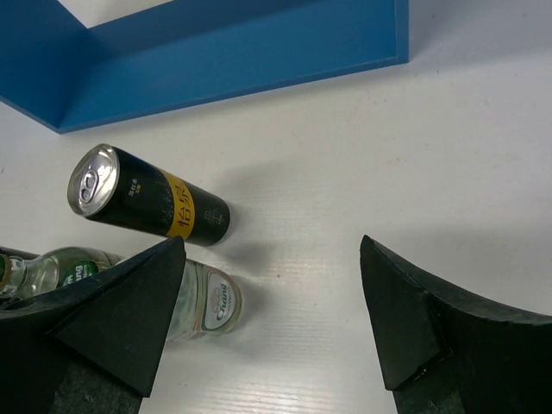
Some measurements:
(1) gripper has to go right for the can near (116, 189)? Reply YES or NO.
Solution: NO.
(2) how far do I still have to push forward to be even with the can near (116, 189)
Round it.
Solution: 3in.
